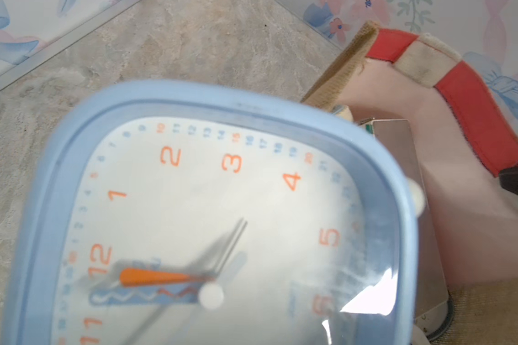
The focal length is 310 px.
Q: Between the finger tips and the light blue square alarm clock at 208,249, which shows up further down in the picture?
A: The finger tips.
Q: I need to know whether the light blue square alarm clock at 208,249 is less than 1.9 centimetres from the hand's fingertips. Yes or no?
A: No.
